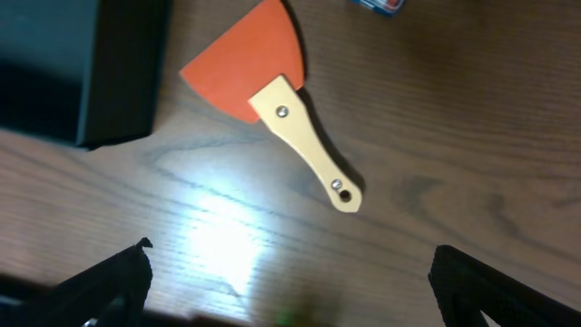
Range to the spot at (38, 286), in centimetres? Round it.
30 centimetres
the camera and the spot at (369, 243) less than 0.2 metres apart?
no
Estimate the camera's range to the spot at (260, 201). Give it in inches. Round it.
11 inches
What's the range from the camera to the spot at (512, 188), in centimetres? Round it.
26 centimetres
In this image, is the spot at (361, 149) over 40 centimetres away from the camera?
no
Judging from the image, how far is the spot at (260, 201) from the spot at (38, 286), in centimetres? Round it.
25 centimetres
